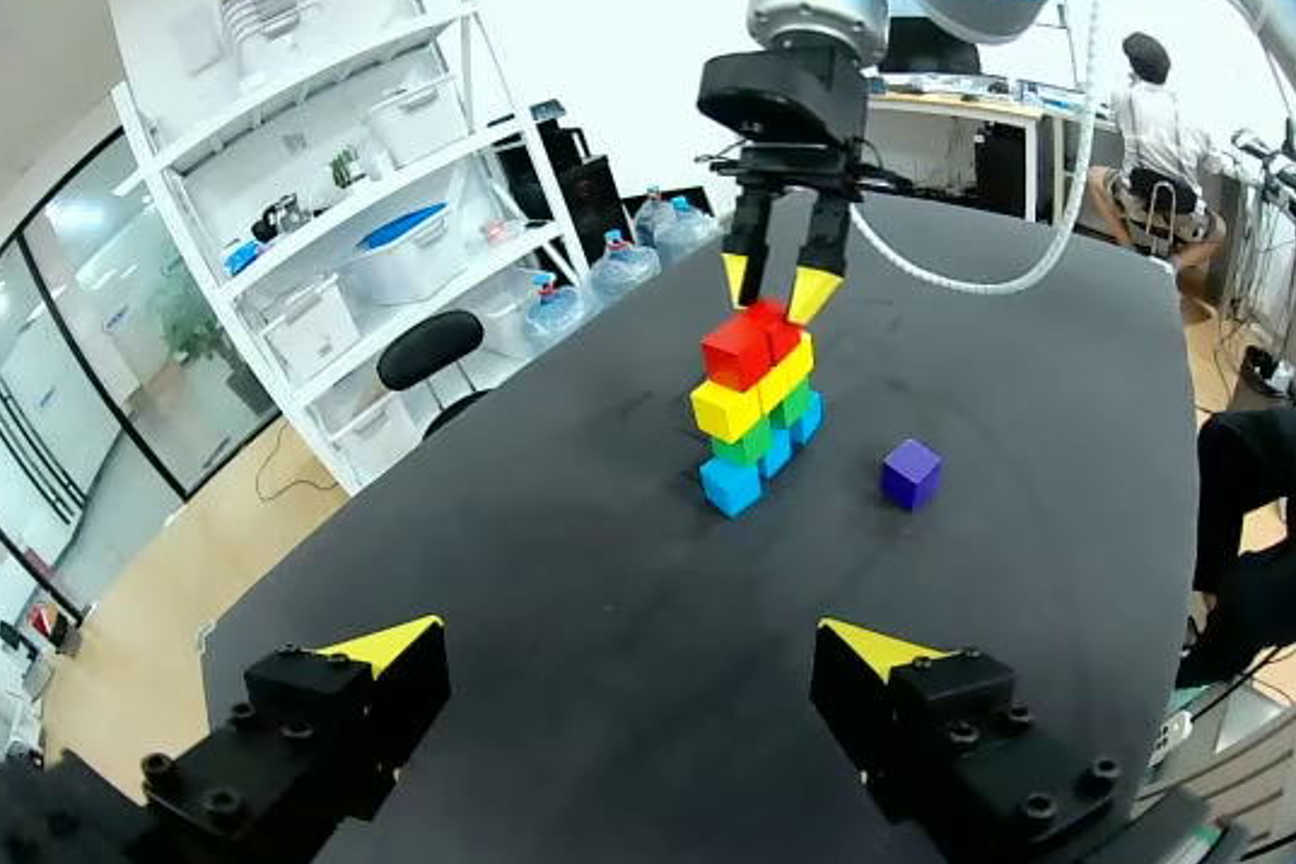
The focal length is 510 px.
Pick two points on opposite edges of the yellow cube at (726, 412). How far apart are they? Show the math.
True span: about 4.4 cm
Edge pixels: (694, 409), (761, 417)
Span in pixels = sqrt((761 - 694)^2 + (417 - 409)^2) = 67 px
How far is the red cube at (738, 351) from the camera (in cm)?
31.3
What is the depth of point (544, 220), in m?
1.78
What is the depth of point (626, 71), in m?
2.09
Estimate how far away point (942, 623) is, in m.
0.24
